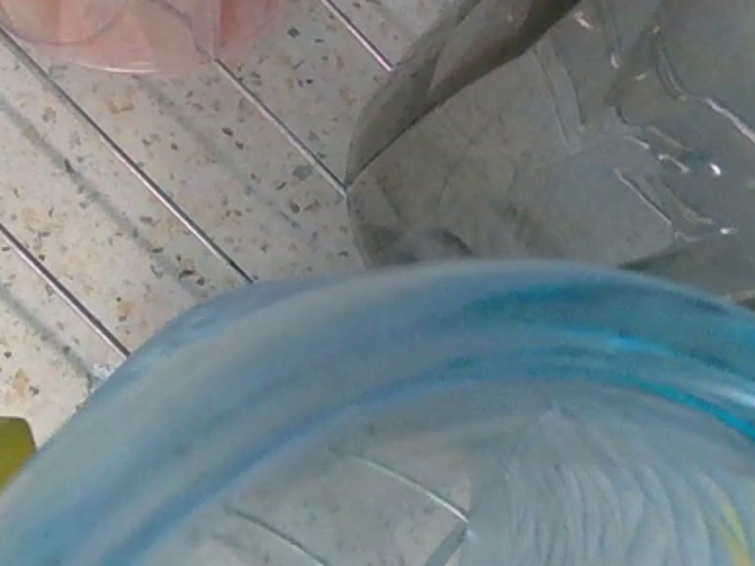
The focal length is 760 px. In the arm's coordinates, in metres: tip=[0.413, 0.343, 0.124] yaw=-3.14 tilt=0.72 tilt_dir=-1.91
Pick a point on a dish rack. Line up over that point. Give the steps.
Dish rack: at (123, 199)
Spot straight below the gripper: (292, 394)
Gap right in the picture ≈ -0.044 m
Gap up in the picture ≈ 0.048 m
Picture right, in the arm's axes = (cos(yaw), sin(yaw)) = (cos(-3.14), sin(-3.14)) = (-1.000, -0.002)
Picture up, in the arm's axes = (-sin(yaw), cos(yaw)) = (0.002, -1.000)
Move = gap right · picture right + gap up · picture up = -0.044 · (-1.000, -0.002) + 0.048 · (0.002, -1.000) = (0.044, -0.048) m
Goal = tip + move = (0.413, 0.343) + (0.044, -0.048) = (0.457, 0.295) m
Distance to move = √(0.044² + (-0.048)²) = 0.065 m
Lined up to begin with (within 0.02 m)? 0.065 ≥ 0.02, so no
